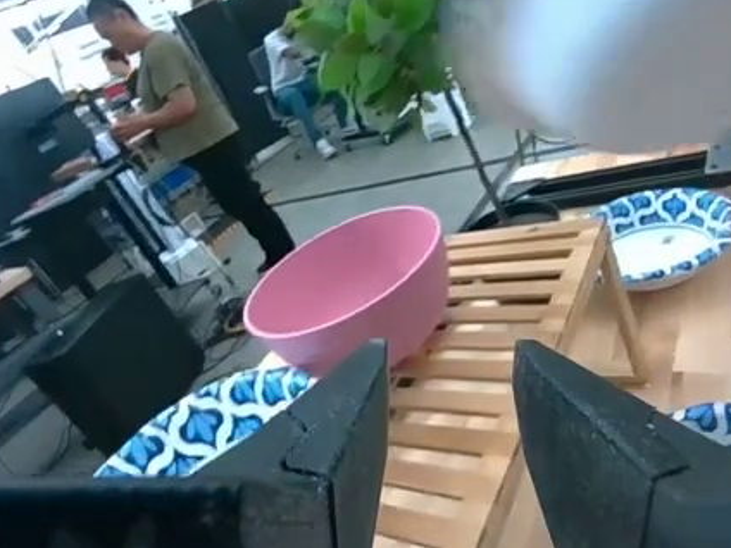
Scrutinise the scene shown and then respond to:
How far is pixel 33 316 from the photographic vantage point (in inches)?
106.96

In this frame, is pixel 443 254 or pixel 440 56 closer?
pixel 443 254

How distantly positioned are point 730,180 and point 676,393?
35.8cm

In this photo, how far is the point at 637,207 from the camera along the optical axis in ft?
2.193

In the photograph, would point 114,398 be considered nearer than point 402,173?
Yes

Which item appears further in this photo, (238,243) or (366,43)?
(238,243)

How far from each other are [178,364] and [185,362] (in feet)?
0.136

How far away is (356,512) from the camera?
0.073m

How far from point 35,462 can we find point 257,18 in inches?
147.95

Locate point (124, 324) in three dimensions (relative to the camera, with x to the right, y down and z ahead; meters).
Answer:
(-1.019, 0.216, 2.444)

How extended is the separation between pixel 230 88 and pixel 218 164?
1994 millimetres

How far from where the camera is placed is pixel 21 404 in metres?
2.659

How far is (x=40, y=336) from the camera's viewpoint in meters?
2.481

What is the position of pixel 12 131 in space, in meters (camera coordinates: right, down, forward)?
(-1.720, -0.697, 2.816)

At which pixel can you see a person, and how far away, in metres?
(181, 97), 2.612 metres

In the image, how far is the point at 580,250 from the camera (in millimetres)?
404

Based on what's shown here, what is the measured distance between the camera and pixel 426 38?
467 millimetres

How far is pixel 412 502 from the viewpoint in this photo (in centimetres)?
28.8
